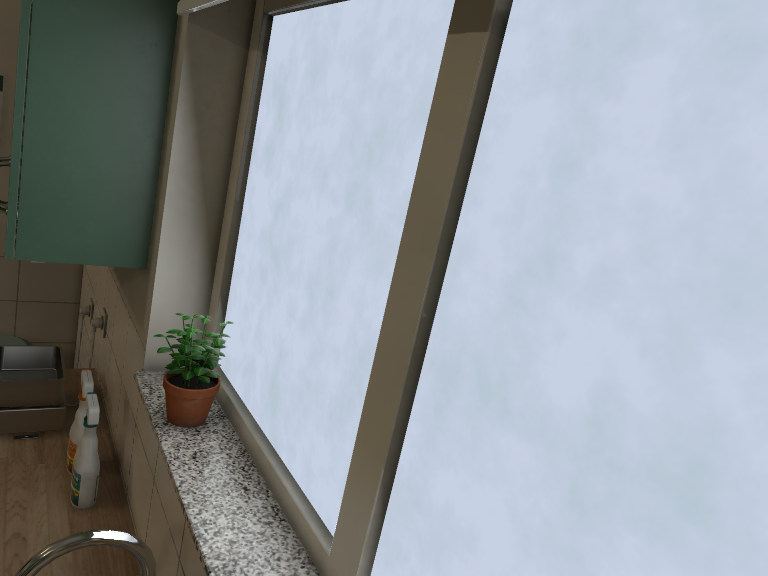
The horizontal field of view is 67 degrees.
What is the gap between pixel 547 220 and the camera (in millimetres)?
587

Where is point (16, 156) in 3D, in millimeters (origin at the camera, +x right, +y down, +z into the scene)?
(-791, -283, 1240)

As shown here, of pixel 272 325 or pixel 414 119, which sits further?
pixel 272 325

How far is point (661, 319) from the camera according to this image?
1.571 ft

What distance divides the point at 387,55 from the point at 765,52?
0.546 m

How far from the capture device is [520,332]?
1.997ft

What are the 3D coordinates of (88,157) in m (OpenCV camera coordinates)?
(-0.671, -0.296, 1.309)

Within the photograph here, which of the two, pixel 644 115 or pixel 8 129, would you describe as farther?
pixel 8 129

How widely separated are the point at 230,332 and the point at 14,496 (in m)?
0.674

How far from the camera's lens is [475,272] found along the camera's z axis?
2.207ft

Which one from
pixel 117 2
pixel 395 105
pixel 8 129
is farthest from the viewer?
pixel 8 129

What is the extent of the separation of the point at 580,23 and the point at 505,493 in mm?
485

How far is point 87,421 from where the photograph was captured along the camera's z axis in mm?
1379

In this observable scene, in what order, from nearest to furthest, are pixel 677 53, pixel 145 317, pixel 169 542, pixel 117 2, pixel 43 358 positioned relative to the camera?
1. pixel 677 53
2. pixel 169 542
3. pixel 117 2
4. pixel 145 317
5. pixel 43 358

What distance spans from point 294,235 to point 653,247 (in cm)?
74.0

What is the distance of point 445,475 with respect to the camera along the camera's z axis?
2.287 feet

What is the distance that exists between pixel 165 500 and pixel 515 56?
3.419 feet

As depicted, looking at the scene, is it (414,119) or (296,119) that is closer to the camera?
(414,119)

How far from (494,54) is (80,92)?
101.0 cm

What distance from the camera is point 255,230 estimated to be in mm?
1285

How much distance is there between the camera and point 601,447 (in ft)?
1.705

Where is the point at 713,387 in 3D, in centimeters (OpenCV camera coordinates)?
(25.2, 7.6, 44.1)

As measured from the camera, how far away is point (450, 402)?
2.286 feet
